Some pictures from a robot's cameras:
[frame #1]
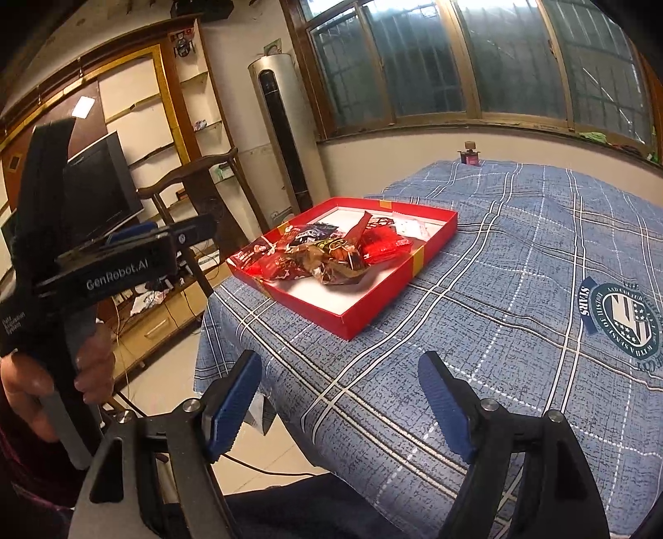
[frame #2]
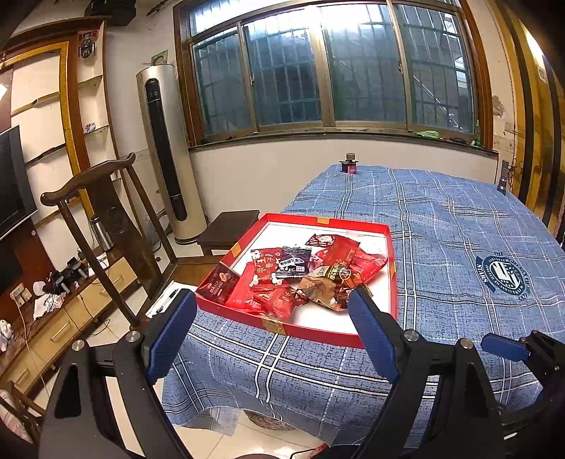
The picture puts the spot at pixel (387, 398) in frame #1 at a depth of 17.0cm.
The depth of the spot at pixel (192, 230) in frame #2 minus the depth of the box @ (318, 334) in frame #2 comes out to 184.2cm.
